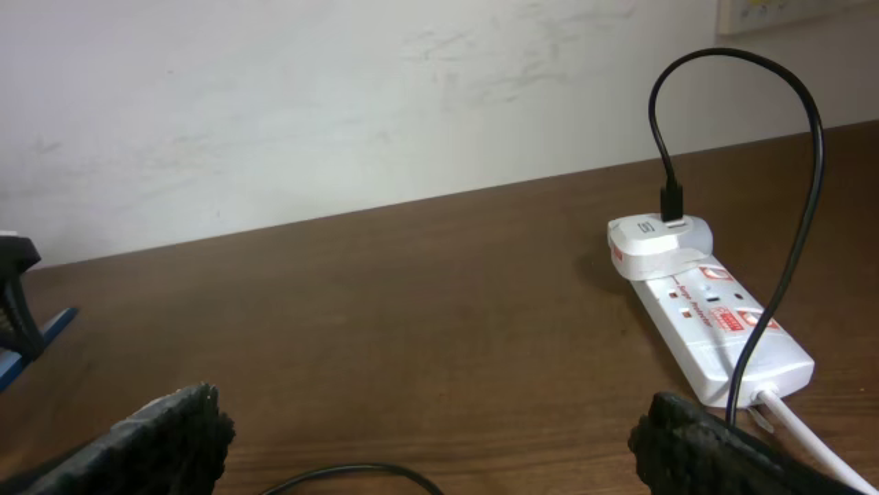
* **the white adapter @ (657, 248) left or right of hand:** right
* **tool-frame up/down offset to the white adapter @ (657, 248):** down by 68 mm
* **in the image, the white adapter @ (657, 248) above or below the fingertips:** above
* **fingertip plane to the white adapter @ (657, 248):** 230 mm
